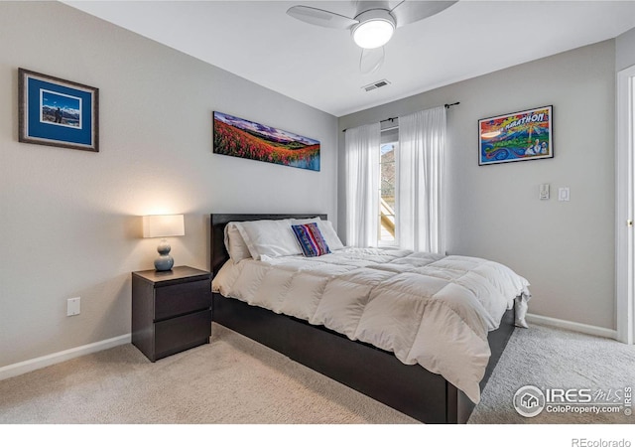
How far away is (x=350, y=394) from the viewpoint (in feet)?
5.58

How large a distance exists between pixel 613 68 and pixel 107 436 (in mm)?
4370

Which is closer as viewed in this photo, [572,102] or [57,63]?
[57,63]

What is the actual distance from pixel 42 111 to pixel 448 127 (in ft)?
12.3

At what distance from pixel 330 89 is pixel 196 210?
2.16m

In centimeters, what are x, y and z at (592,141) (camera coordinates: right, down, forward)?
(246, -73, 260)

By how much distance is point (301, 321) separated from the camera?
2.08 meters

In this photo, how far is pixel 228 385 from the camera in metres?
1.80

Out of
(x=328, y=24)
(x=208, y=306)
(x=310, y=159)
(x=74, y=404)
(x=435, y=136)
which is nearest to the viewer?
(x=74, y=404)

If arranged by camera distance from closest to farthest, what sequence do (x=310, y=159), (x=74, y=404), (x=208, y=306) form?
(x=74, y=404) → (x=208, y=306) → (x=310, y=159)

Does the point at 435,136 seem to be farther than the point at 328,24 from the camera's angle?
Yes

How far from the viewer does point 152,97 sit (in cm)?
257

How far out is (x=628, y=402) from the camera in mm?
1629

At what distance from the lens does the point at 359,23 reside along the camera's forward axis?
6.27 ft

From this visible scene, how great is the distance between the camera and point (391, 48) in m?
2.68

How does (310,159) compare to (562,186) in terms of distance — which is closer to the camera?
(562,186)

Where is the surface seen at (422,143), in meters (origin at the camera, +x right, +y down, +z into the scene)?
(1.28, -0.98, 3.57)

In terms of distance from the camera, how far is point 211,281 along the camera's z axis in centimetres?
265

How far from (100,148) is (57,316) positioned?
4.20ft

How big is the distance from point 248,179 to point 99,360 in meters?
2.10

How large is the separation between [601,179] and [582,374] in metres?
1.70

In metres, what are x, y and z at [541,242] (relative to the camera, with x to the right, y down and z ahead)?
(2.21, 0.19, 2.88)

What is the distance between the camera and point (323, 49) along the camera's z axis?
2707 millimetres
